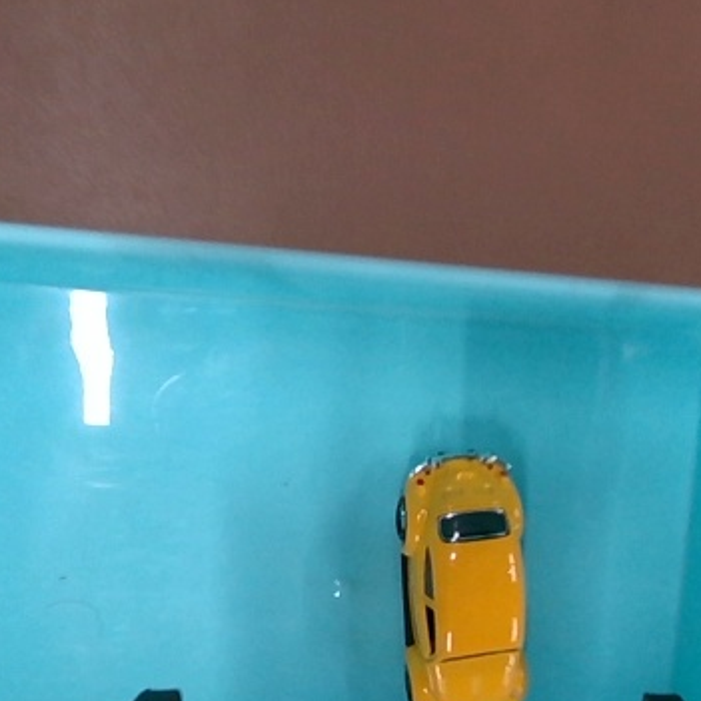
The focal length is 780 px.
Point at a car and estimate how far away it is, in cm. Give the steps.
Location: (462, 618)
Opposite edges: (404, 592), (526, 588)
Size in pixels = sqrt((526 - 404)^2 + (592 - 588)^2) = 122 px
True size: about 4.4 cm
Distance = focal length * true size / size in pixels = 780 * 4.4 / 122 = 28.1 cm
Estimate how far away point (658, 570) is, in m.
0.327
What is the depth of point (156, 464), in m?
0.272
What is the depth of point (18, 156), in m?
0.253
